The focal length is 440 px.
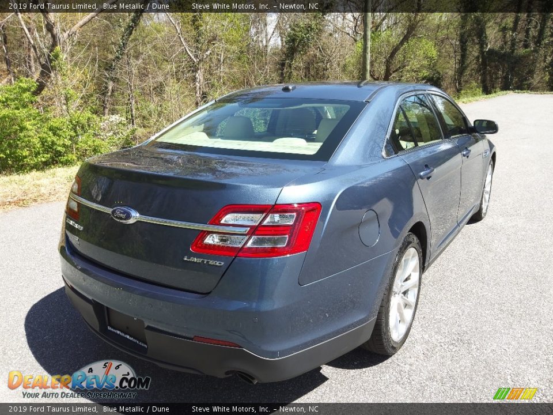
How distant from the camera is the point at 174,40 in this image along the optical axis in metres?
19.0

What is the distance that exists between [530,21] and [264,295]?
51.6 m

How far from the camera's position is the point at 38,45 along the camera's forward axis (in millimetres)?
15617

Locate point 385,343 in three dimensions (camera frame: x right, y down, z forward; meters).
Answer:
(0.62, 0.77, 2.48)

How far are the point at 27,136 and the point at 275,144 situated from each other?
8261 mm

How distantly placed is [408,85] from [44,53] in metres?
15.0

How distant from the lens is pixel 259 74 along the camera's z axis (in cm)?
2227

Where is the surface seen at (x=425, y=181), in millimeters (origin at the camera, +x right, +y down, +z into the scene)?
(991, -174, 2904)

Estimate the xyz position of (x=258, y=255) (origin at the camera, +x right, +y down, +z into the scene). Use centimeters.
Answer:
(-8, 20, 181)

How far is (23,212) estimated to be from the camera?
5707mm

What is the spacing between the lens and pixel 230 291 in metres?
1.83

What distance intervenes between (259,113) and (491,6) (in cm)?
4794

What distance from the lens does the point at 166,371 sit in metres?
2.54

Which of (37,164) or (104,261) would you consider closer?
(104,261)

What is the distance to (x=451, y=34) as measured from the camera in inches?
1636

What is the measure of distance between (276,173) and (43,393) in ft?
5.69

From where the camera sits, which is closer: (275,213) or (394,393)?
(275,213)

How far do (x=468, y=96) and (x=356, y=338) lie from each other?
3765cm

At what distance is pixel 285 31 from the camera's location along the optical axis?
23.6 metres

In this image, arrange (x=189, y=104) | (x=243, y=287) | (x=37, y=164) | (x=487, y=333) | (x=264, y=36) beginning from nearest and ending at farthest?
1. (x=243, y=287)
2. (x=487, y=333)
3. (x=37, y=164)
4. (x=189, y=104)
5. (x=264, y=36)

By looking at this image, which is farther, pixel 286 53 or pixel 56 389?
pixel 286 53

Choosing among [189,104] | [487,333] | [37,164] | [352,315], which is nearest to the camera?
[352,315]

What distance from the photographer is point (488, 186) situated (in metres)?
5.39
